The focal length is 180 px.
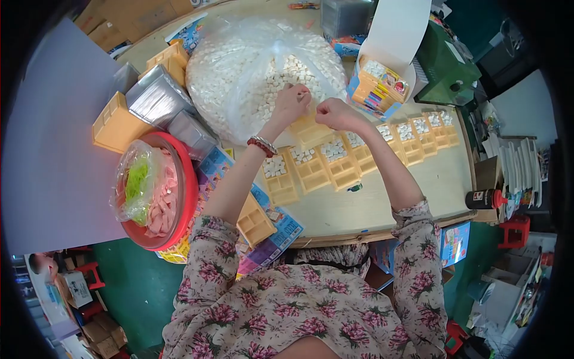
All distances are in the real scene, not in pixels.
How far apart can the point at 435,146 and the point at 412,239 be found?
42.2 centimetres

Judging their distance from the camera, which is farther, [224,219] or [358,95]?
[358,95]

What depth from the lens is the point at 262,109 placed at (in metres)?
0.417

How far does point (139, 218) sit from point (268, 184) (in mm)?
385

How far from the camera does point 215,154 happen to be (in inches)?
19.91

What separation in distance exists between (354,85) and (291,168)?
28.4 centimetres

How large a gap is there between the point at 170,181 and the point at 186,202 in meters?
0.094

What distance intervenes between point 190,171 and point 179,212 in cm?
10.6

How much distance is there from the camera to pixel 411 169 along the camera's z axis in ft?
1.479

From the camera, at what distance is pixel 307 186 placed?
48.2 centimetres

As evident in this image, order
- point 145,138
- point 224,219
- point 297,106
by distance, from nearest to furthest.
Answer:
point 224,219
point 297,106
point 145,138

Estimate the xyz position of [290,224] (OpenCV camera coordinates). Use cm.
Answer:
(2.0, 10.4, 48.2)

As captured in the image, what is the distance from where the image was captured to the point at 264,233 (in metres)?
0.451

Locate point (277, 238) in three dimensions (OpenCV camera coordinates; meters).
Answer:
(-0.014, 0.138, 0.471)

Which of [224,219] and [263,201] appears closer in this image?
[224,219]

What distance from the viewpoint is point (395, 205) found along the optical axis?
298 millimetres

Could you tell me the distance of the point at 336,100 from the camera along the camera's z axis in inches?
13.02

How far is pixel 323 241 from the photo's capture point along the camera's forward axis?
0.459m

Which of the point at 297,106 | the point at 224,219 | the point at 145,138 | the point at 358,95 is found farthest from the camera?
the point at 358,95

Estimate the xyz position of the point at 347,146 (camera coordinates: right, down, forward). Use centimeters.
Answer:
(17.6, -10.6, 47.4)

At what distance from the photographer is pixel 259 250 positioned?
1.522 ft

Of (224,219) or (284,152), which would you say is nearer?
(224,219)

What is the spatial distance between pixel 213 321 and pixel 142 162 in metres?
0.418
